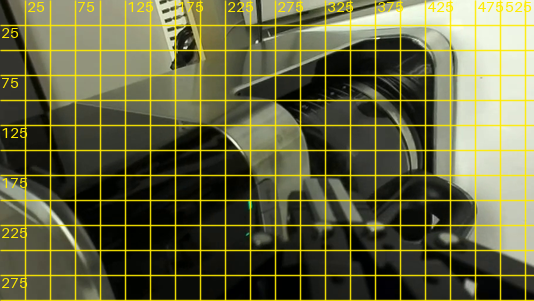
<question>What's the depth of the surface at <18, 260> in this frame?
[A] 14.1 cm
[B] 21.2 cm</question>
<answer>[B]</answer>
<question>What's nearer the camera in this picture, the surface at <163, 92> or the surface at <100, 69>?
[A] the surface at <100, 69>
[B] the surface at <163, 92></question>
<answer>[B]</answer>
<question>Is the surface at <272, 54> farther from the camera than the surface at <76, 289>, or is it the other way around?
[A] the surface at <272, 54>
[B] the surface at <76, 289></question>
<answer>[A]</answer>
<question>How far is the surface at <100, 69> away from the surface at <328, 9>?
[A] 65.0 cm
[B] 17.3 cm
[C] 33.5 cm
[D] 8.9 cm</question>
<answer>[C]</answer>
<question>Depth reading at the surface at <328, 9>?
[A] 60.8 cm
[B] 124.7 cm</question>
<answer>[A]</answer>
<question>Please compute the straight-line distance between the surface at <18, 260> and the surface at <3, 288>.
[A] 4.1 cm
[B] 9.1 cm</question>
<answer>[B]</answer>
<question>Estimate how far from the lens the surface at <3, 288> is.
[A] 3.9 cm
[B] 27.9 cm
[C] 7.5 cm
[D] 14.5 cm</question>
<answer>[B]</answer>
